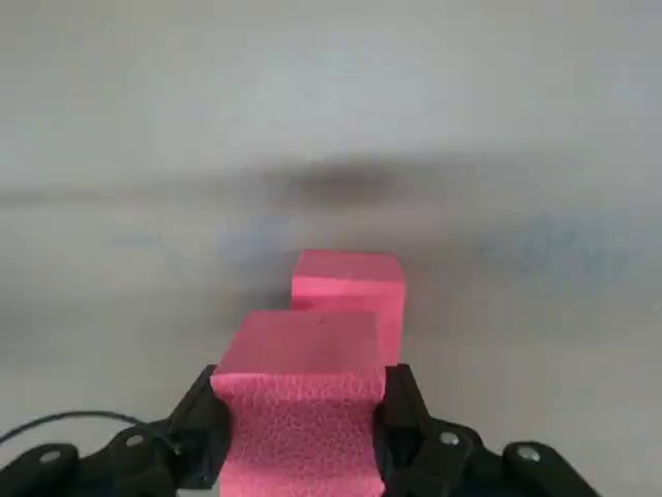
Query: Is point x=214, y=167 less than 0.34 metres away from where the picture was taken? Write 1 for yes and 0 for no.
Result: 1
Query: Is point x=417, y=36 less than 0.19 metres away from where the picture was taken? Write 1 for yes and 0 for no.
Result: 0
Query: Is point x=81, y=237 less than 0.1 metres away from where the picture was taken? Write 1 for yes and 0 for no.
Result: 0
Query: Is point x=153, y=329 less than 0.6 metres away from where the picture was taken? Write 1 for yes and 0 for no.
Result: 1
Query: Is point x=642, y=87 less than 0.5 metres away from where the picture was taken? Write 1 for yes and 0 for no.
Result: 1
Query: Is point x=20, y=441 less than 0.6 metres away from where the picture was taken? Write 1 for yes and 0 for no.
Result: 1
